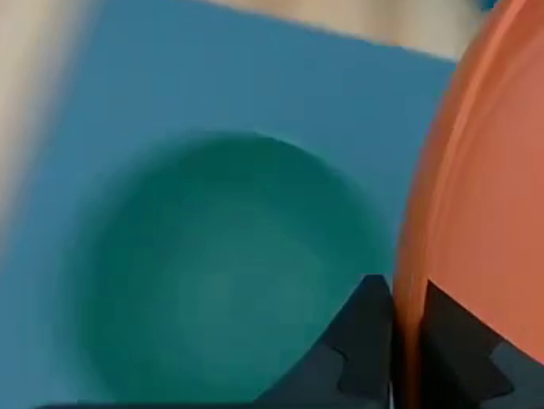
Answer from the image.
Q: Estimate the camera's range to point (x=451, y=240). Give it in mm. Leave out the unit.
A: 114
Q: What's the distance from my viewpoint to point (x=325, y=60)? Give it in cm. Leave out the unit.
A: 35.5
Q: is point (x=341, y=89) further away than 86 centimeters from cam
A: no
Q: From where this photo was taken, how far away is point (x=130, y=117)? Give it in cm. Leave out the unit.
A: 34.5
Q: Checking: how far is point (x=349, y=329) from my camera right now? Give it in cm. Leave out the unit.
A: 7.6
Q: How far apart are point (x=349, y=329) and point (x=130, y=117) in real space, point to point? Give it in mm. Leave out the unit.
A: 296
